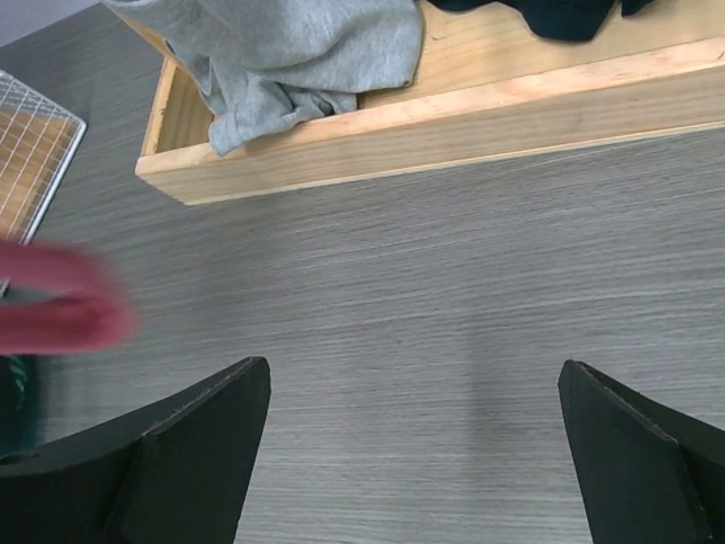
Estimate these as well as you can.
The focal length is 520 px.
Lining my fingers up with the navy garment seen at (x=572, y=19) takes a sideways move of 9.3 centimeters to the right.
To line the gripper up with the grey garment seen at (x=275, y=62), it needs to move 8.7 centimeters to the left.
